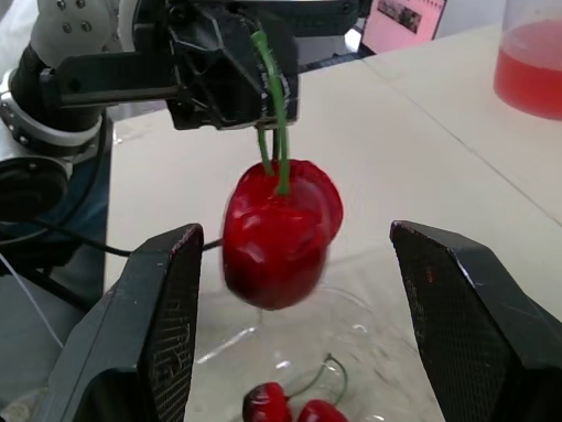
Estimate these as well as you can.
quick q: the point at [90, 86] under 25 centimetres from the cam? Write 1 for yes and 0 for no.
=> 1
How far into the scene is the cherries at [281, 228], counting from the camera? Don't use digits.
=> Nine centimetres.
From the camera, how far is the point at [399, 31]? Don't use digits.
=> Ninety-four centimetres.
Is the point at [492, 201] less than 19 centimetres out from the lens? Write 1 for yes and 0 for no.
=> 0
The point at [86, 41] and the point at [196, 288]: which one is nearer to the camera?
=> The point at [196, 288].
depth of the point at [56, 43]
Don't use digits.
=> Twenty-two centimetres.
